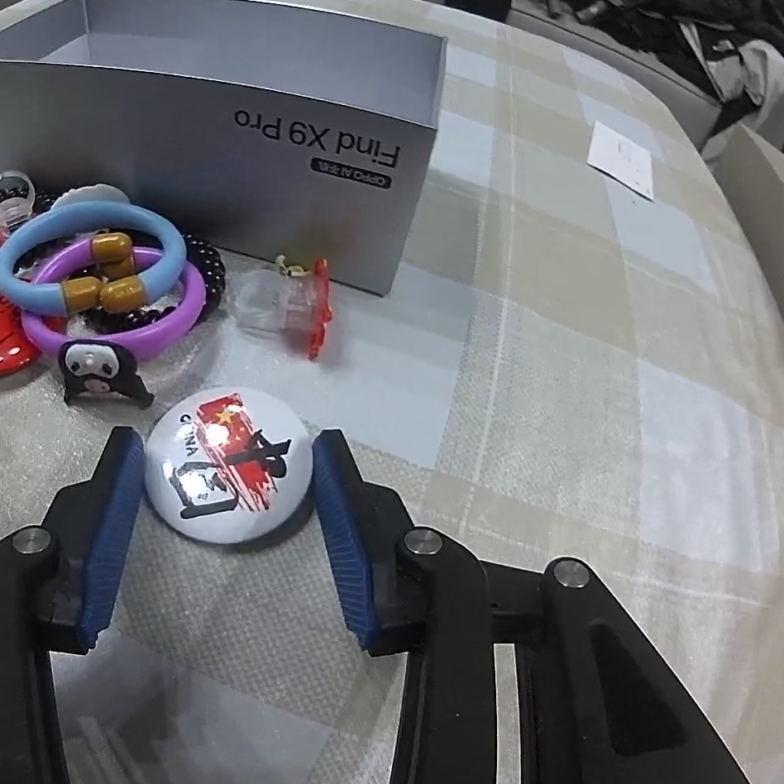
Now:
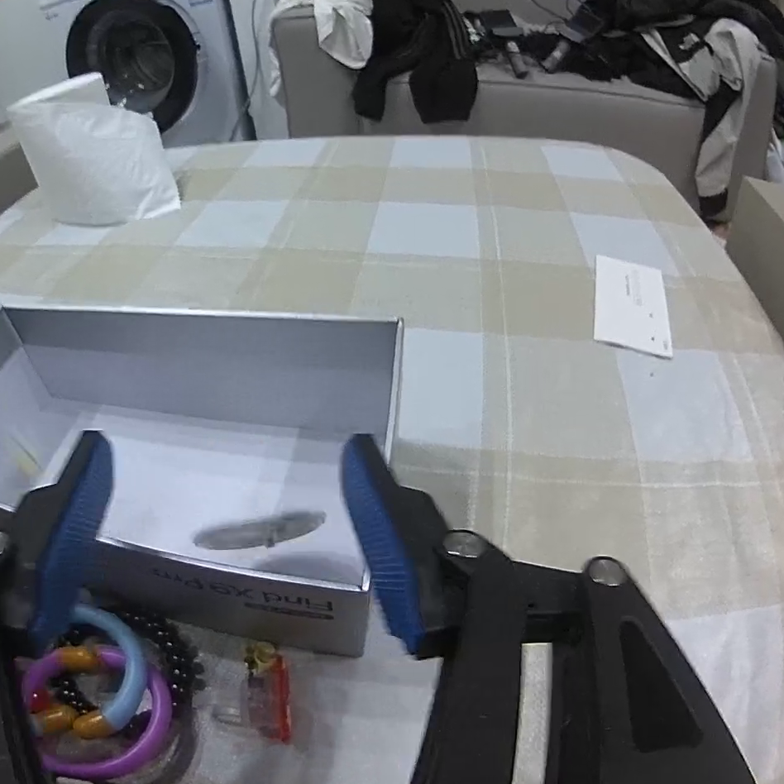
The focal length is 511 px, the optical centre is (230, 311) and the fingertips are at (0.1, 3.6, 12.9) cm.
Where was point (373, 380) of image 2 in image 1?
[417, 82]
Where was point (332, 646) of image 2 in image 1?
[358, 281]
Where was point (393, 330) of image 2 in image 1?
[439, 45]
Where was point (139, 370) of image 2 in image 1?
[197, 50]
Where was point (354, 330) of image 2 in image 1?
[405, 35]
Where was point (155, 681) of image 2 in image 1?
[191, 269]
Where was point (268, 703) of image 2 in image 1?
[305, 303]
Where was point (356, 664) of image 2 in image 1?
[380, 303]
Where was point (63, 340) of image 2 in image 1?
[131, 27]
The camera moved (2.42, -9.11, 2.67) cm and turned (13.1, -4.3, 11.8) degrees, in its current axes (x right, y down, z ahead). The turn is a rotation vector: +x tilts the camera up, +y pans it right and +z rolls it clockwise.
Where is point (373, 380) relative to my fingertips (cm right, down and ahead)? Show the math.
Same point in image 1: (417, 82)
Lens distortion: too large to triangulate
Depth by eye ~ 18.5 cm
Right of the camera = (x - centre x) * depth / focal length = (373 - 230) * 18.5 / 511 = 5.2 cm
Down from the camera = (y - centre y) * depth / focal length = (380 - 311) * 18.5 / 511 = 2.5 cm
From the fingertips = (right, down, depth) - fingertips = (5.2, 2.5, 18.5) - (0.1, 3.6, 12.9) = (5.1, -1.1, 5.6) cm
Would the fingertips close on that exact spot? no
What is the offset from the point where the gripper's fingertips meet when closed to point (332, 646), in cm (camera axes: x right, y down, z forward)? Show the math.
Same point in image 1: (358, 281)
Lens distortion: too large to triangulate
Depth by eye ~ 12.9 cm
Right of the camera ~ 3.1 cm
Down from the camera ~ 10.2 cm
From the fingertips = (right, down, depth) - fingertips = (3.1, 10.2, 12.9) - (0.1, 3.6, 12.9) = (3.0, 6.6, 0.0) cm
Would the fingertips close on that exact spot? no
